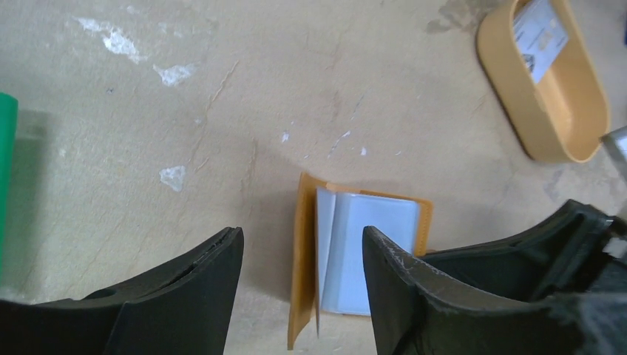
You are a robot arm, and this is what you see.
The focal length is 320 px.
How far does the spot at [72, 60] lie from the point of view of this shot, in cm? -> 19.2 centimeters from the camera.
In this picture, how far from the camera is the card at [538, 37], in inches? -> It's roughly 12.6 inches from the lens.
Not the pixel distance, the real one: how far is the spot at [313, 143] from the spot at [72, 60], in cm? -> Around 16.5 centimeters, point to point.
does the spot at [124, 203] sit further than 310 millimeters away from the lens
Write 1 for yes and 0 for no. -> 0
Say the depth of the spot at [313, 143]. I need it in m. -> Somewhere near 0.256 meters.
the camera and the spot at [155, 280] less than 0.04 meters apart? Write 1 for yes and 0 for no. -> 0
